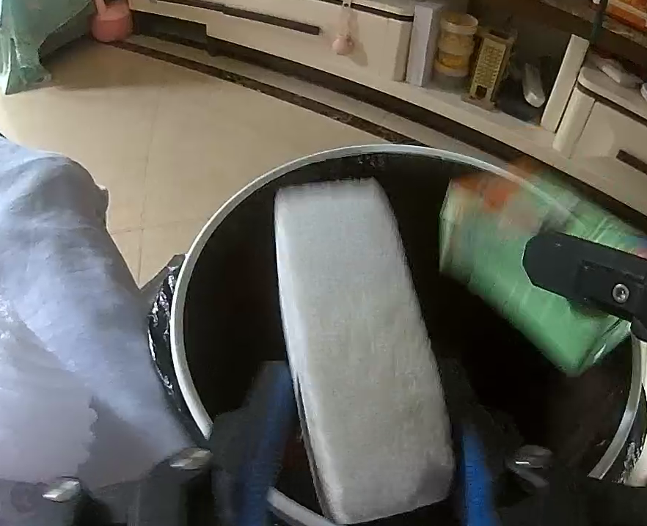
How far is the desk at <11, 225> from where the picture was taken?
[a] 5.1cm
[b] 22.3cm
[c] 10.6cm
b
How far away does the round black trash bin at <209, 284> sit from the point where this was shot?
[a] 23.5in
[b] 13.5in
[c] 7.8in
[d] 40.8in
c
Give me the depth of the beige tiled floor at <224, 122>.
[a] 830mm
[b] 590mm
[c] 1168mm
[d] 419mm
c
